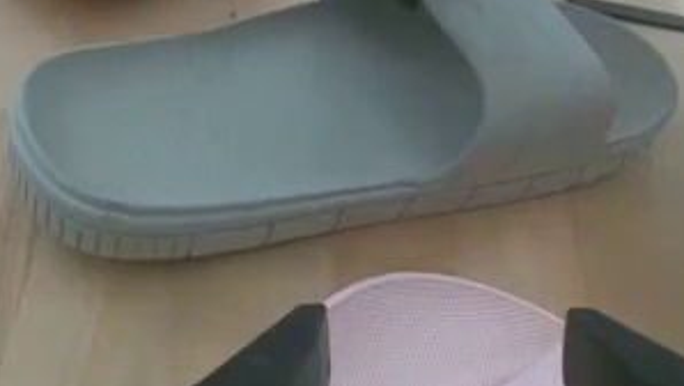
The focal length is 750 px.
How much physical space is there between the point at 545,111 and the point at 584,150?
0.035 meters

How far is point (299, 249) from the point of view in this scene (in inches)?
10.26

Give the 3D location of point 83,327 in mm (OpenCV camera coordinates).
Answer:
(-78, 41, 228)

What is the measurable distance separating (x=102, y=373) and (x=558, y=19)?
8.09 inches

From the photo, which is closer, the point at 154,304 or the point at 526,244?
the point at 154,304

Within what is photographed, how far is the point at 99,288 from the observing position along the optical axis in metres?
0.237

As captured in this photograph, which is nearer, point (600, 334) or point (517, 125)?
point (600, 334)

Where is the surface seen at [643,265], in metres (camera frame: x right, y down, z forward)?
(0.119, 0.028, 0.286)

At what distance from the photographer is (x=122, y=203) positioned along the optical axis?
222 millimetres

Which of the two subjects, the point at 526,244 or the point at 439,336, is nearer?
the point at 439,336

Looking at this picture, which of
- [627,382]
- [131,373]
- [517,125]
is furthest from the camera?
[517,125]

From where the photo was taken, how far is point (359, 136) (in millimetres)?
265

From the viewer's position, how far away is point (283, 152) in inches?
10.01

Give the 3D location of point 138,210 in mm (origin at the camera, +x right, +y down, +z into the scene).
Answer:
(-59, 5, 222)

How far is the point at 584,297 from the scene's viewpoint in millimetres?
271

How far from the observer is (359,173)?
0.834 feet

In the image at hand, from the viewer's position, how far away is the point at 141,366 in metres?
0.223

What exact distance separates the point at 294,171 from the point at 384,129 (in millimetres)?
39

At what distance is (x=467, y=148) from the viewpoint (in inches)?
9.90

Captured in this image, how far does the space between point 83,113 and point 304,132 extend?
0.235 ft

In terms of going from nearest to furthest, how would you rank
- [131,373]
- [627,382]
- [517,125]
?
[627,382]
[131,373]
[517,125]

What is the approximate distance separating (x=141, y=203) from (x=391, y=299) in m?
0.080

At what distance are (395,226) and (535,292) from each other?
5.7cm
